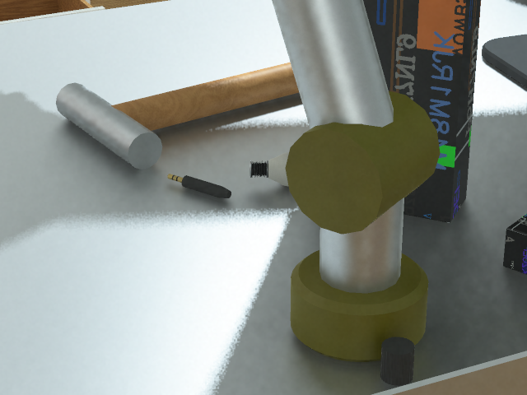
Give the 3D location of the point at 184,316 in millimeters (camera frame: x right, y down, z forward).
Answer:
(-43, 66, 724)

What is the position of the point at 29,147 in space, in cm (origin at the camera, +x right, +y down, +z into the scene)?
(-16.6, -3.5, 92.7)

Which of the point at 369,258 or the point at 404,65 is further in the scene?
the point at 404,65

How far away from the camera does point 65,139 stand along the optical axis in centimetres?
93.9

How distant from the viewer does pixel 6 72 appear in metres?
1.059

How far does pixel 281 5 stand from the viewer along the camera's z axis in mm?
636

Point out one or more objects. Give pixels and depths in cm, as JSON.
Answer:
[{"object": "plug", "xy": [202, 186], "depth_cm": 85.7}]

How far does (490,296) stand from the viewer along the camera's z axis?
0.743 metres

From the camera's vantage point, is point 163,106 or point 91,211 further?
point 163,106

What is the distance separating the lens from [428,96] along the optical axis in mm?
792

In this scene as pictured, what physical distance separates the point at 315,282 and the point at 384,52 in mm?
174

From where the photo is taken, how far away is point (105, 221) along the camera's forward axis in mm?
825

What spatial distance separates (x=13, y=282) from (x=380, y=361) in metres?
0.226

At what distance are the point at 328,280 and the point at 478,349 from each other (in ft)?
0.291

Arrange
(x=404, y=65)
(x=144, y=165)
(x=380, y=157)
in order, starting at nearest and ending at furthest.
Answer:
1. (x=380, y=157)
2. (x=404, y=65)
3. (x=144, y=165)

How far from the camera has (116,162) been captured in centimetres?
90.4

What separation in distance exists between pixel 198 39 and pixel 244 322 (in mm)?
460

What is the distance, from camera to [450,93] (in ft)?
2.576
